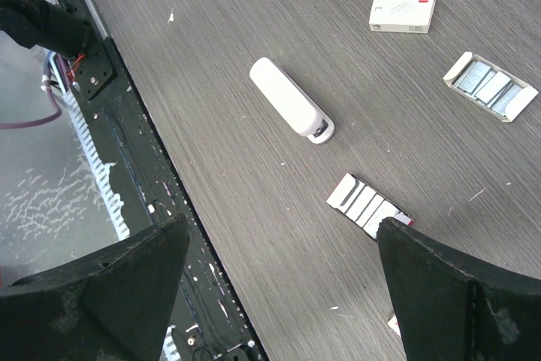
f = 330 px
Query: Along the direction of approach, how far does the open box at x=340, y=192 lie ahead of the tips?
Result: Approximately 11.2cm
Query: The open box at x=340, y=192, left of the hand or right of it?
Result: Right
